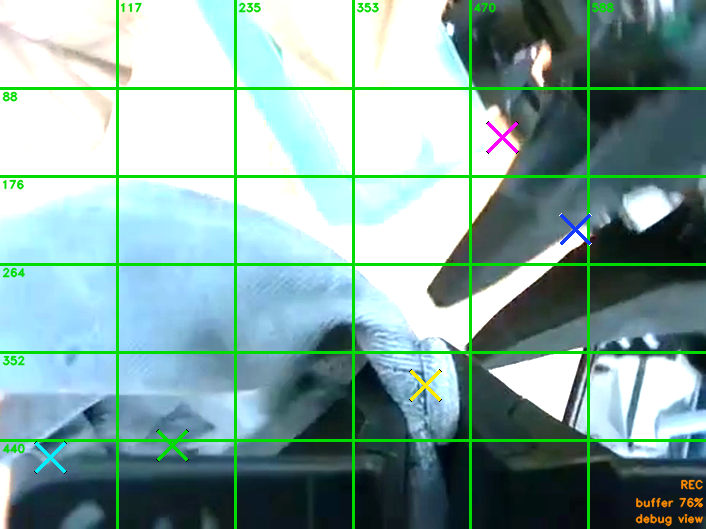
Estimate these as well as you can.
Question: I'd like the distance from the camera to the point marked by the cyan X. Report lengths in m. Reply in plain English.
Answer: Its depth is about 0.251 meters.

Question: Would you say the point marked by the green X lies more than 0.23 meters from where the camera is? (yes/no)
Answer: yes

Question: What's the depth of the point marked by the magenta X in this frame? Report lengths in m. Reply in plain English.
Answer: The point marked by the magenta X sits about 0.561 meters away.

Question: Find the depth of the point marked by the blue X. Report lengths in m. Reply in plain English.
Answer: The depth is 0.123 meters.

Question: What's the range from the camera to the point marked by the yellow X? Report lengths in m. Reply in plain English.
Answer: About 0.079 meters.

